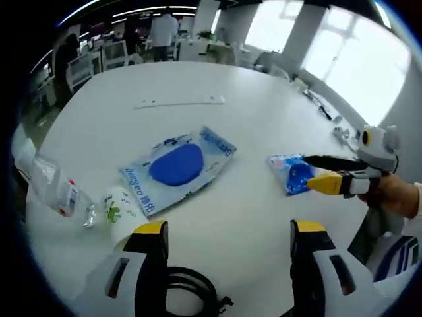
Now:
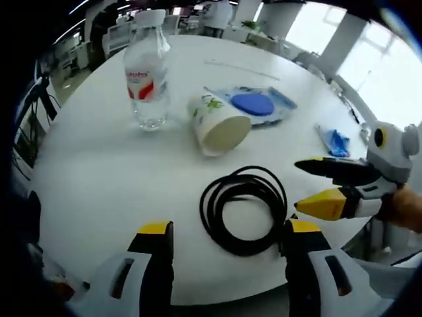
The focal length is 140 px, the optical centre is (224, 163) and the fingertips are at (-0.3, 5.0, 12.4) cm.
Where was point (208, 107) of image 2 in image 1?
[108, 219]
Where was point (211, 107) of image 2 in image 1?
[110, 219]
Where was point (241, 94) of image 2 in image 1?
[163, 154]
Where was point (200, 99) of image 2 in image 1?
[104, 202]
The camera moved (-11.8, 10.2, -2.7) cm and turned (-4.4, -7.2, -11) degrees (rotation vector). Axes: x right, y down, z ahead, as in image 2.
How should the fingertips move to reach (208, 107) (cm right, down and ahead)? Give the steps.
In image 1: (108, 219)
Lens distortion: too large to triangulate
Depth by eye ~ 16.5 cm
Right of the camera ~ -2.1 cm
Down from the camera ~ -6.9 cm
From the fingertips = (right, down, depth) - fingertips = (-2.1, -6.9, 16.5) - (-0.3, 5.0, 12.4) = (-1.8, -11.9, 4.1) cm
Would the fingertips close on that exact spot? no
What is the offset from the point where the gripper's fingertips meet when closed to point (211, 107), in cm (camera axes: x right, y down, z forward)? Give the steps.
In image 1: (110, 219)
Lens distortion: too large to triangulate
Depth by eye ~ 16.5 cm
Right of the camera ~ -1.7 cm
Down from the camera ~ -6.9 cm
From the fingertips = (right, down, depth) - fingertips = (-1.7, -6.9, 16.5) - (-0.3, 5.0, 12.4) = (-1.4, -11.9, 4.1) cm
Would the fingertips close on that exact spot? no
